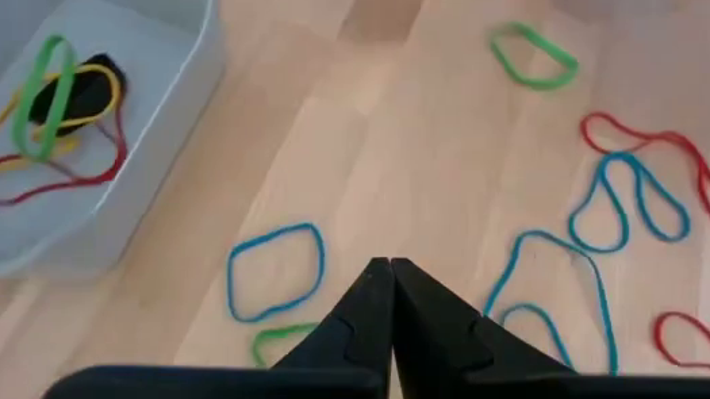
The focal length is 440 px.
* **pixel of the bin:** (169, 144)
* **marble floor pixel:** Not found
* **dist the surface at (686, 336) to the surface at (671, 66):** 204 mm
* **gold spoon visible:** No
